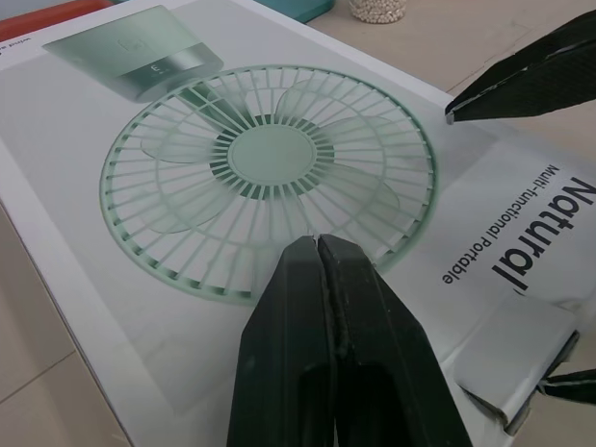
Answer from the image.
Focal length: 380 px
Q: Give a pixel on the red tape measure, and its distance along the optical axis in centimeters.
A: No red tape measure visible
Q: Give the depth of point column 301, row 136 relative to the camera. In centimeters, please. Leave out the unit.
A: 13.6
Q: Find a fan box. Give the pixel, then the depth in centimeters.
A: column 281, row 157, 13.0 centimeters
